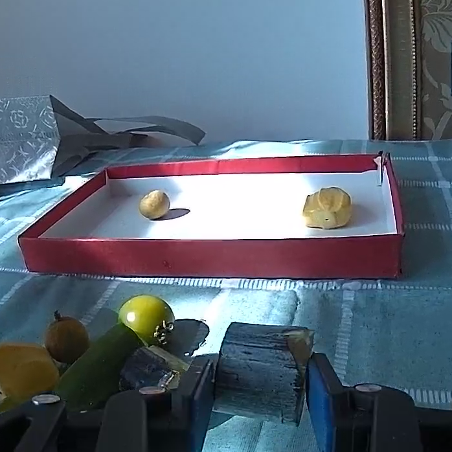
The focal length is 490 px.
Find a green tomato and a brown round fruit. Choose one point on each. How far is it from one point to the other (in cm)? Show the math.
Green tomato: at (146, 316), depth ≈ 28.0 cm
Brown round fruit: at (67, 337), depth ≈ 27.8 cm
Difference across the image ≈ 5.3 cm
Depth difference = 28.0 - 27.8 = 0.2 cm
Total distance = sqrt(difference across the image^2 + depth difference^2) = sqrt(5.3^2 + 0.2^2) = 5.3 cm
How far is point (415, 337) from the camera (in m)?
0.283
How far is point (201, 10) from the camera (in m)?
0.770
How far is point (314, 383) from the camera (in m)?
0.118
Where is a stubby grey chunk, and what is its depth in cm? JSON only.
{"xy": [258, 358], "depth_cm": 13.3}
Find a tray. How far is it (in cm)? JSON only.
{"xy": [212, 258], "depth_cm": 35.1}
